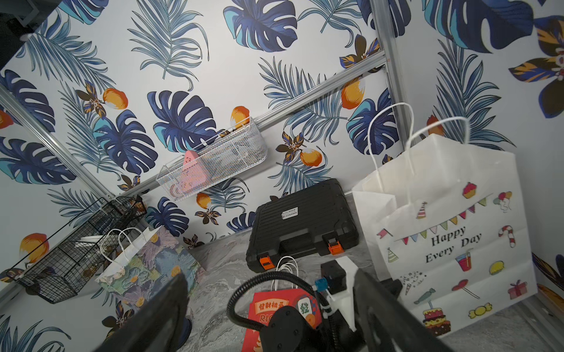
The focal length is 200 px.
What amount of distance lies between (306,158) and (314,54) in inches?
13.40

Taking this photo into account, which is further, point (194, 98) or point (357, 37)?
point (194, 98)

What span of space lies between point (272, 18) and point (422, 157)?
0.548 metres

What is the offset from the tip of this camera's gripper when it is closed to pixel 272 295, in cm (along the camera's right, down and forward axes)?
(-0.2, 29.6, 49.8)

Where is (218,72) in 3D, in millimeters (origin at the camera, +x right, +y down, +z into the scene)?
(-181, -308, 650)

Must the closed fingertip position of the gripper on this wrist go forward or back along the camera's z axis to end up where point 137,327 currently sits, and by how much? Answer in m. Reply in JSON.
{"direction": "back", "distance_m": 0.032}

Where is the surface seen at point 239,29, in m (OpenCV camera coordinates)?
(-0.101, -0.402, 0.593)

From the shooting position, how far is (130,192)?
34.30 inches

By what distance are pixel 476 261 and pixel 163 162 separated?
933 millimetres

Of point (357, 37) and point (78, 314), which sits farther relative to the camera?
point (78, 314)

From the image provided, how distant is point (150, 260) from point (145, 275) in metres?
0.042

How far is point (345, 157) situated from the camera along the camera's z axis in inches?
30.77

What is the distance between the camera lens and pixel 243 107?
70.0cm

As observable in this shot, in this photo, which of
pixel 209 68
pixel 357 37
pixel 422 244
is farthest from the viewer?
pixel 209 68

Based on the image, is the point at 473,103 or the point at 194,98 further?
the point at 194,98

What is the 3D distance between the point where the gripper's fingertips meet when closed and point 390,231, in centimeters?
24.4

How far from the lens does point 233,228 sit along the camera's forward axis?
983mm

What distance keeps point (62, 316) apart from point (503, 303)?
117.4cm

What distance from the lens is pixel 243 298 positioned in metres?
0.645

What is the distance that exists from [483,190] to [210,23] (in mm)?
718

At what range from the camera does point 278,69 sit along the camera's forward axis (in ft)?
2.104

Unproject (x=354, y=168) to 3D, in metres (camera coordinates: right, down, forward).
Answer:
(0.330, -0.014, 0.801)

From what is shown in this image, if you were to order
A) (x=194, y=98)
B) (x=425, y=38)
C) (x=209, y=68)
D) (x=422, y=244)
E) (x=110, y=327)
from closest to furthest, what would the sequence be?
(x=422, y=244)
(x=425, y=38)
(x=209, y=68)
(x=194, y=98)
(x=110, y=327)

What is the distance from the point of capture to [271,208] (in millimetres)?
844

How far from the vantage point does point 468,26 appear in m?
0.320

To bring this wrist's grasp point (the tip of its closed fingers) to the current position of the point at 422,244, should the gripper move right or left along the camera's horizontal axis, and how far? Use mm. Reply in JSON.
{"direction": "right", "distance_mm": 213}

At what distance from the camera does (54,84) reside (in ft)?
2.273
